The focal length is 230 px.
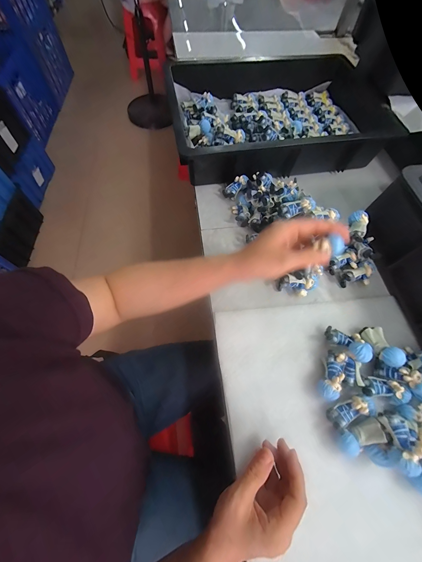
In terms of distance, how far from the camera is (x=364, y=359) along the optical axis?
1.003 ft

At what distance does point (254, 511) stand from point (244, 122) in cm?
64.9

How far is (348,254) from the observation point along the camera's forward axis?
15.75 inches

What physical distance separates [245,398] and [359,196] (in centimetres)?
48.1

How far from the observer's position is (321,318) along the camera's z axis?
370mm

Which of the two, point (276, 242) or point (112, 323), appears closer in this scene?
point (276, 242)

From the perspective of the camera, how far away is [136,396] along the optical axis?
1.516 ft

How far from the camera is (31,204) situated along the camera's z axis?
1270 millimetres

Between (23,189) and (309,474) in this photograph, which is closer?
(309,474)

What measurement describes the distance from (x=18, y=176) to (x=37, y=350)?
61.51 inches

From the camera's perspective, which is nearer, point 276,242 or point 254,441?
point 276,242

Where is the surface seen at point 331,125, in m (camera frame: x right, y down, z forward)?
(0.293, -0.376, 0.545)

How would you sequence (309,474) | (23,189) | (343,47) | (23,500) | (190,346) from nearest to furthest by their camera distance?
(23,500), (309,474), (190,346), (343,47), (23,189)

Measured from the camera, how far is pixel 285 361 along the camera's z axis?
342mm

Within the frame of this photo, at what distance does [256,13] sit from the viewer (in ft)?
4.227

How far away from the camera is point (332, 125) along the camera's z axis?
0.546 m

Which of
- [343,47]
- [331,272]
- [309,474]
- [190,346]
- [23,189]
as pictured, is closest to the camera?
[309,474]

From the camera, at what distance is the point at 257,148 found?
410mm

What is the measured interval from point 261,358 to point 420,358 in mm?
227

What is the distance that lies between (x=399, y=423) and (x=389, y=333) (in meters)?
0.138

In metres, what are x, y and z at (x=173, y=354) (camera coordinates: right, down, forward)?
(-0.090, 0.176, 0.539)

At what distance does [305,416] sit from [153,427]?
0.323 metres

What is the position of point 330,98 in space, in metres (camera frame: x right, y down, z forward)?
(0.313, -0.479, 0.590)
